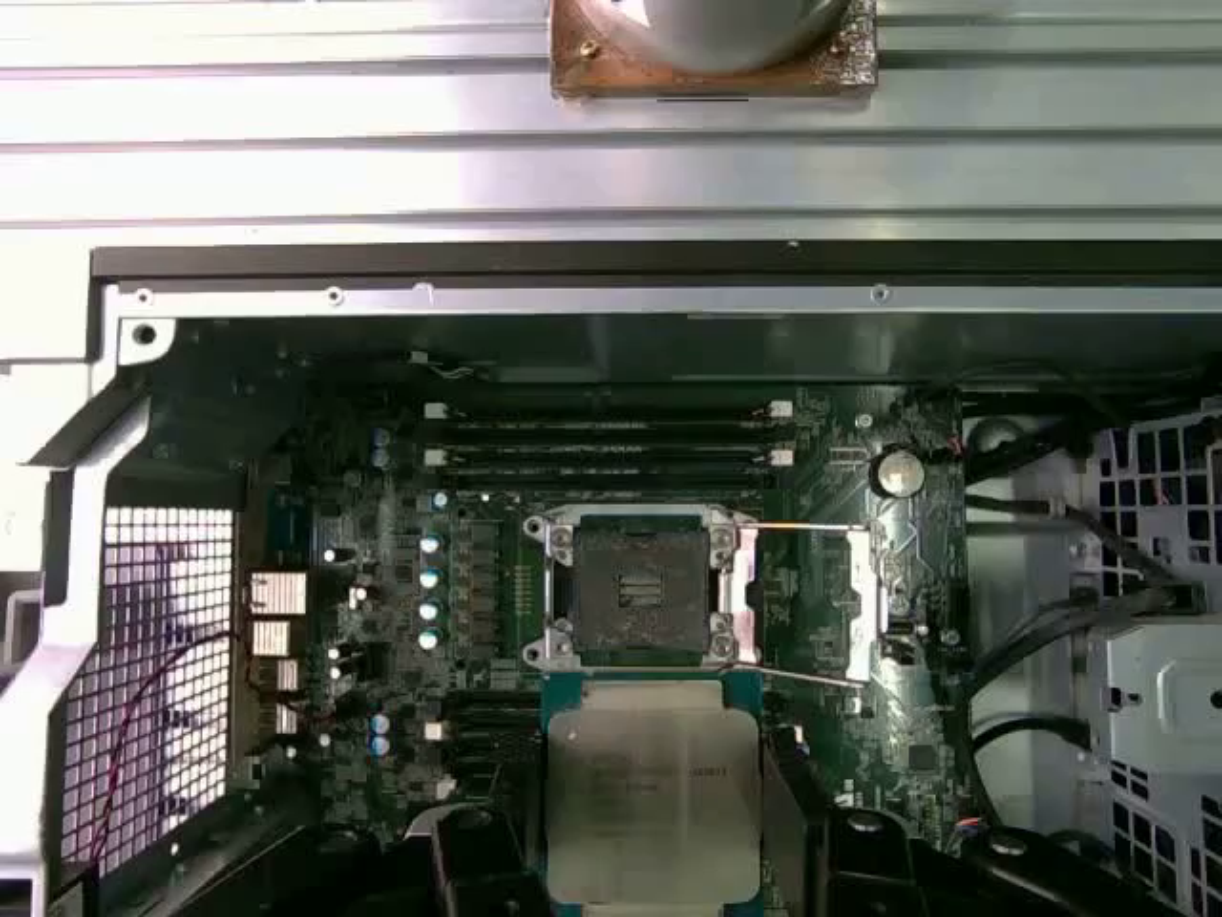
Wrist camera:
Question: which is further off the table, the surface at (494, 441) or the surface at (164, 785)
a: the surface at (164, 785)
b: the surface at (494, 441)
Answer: a: the surface at (164, 785)

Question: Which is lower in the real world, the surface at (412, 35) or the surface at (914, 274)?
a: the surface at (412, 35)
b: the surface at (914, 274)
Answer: a: the surface at (412, 35)

